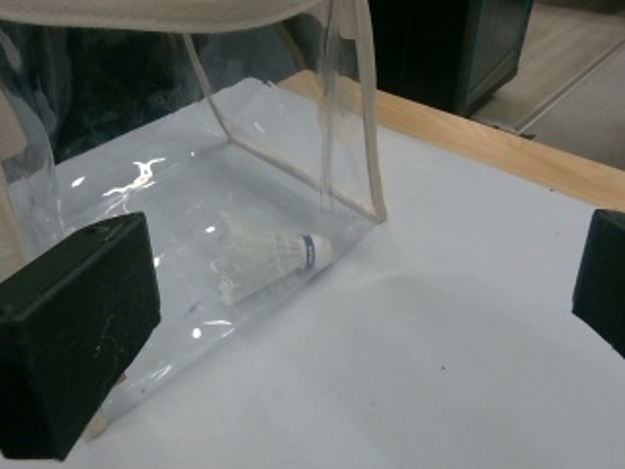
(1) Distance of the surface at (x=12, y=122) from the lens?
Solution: Somewhere near 17.2 centimeters.
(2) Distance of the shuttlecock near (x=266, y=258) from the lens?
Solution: Somewhere near 32.3 centimeters.
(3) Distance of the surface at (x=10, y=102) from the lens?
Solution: Somewhere near 17.1 centimeters.
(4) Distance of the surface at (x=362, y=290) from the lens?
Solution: Somewhere near 29.5 centimeters.
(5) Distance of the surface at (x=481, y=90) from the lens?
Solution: Somewhere near 167.5 centimeters.
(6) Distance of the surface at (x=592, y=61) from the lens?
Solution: Somewhere near 210.6 centimeters.
